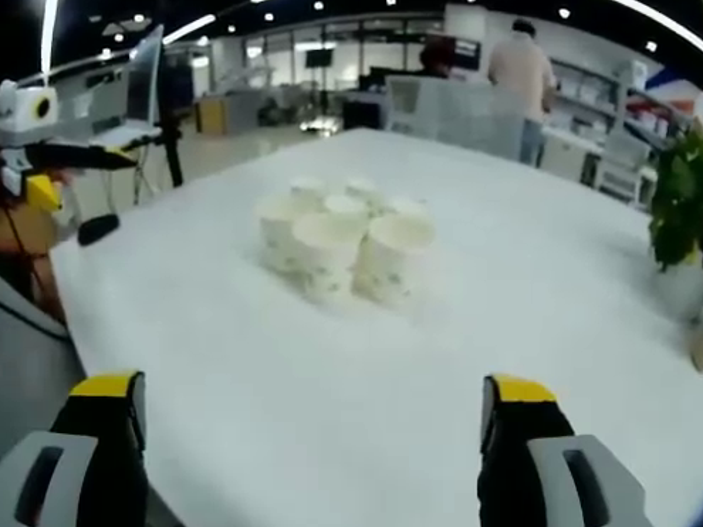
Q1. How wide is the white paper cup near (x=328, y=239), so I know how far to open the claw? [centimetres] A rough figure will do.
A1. 6 centimetres

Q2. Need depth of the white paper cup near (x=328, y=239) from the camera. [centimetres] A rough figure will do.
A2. 29 centimetres

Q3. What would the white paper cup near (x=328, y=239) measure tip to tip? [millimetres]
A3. 98 millimetres

